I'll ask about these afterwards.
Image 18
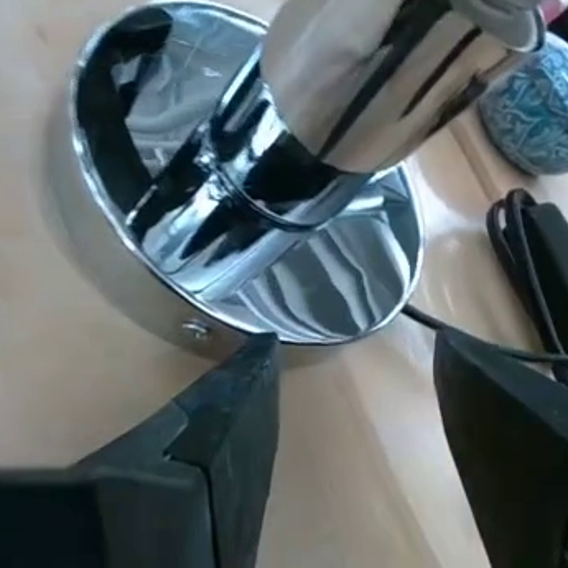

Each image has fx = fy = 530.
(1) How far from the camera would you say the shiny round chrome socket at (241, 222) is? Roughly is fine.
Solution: 11 cm
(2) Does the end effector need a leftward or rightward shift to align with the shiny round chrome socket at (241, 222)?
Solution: left
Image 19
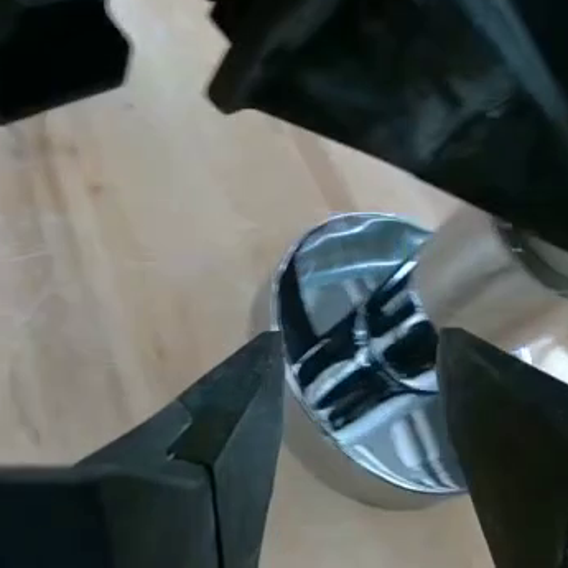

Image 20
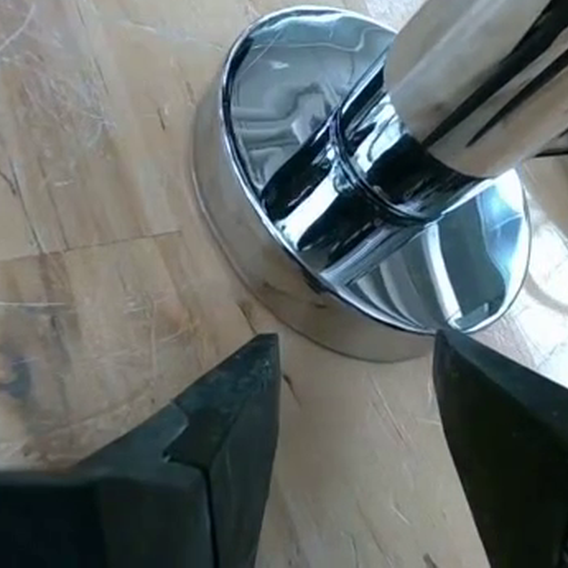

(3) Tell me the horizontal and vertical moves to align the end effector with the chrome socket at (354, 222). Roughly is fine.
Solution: left by 0 cm, up by 3 cm
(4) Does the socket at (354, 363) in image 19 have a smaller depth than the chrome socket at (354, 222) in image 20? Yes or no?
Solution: no
